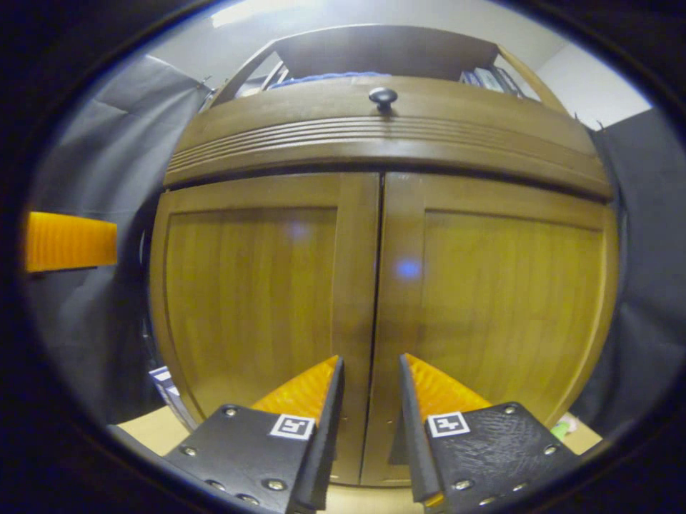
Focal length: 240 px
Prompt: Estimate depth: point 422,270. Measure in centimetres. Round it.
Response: 16 cm

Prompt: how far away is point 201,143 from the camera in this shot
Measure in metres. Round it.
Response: 0.20 m

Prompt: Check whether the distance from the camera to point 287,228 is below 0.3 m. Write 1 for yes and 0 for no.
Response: 1

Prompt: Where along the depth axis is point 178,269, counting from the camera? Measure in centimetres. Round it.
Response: 20 cm

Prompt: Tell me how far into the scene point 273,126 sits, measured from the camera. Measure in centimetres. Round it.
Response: 18 cm

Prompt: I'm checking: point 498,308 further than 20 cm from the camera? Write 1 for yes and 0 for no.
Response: 0

